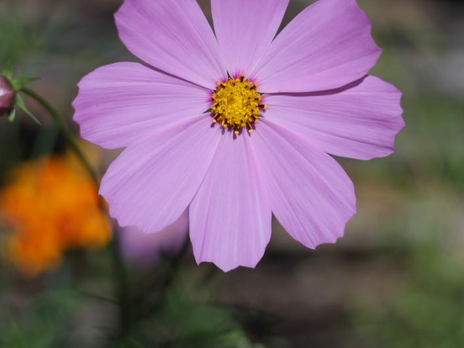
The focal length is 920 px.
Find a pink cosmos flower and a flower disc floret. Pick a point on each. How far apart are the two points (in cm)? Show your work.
Pink cosmos flower: at (237, 111), depth ~ 21.3 cm
Flower disc floret: at (237, 104), depth ~ 21.3 cm
Offset across the image ~ 0.2 cm
Depth offset = 21.3 - 21.3 = 0.0 cm
Straight-line distance = sqrt(offset across the image**2 + depth offset**2) = sqrt(0.2**2 + 0.0**2) = 0.2 cm
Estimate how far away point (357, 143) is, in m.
0.202
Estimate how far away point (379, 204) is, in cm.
43.8
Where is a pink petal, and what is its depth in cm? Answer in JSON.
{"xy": [343, 118], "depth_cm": 20.5}
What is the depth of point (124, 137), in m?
0.199
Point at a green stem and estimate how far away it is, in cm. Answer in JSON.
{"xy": [94, 176], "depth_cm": 20.3}
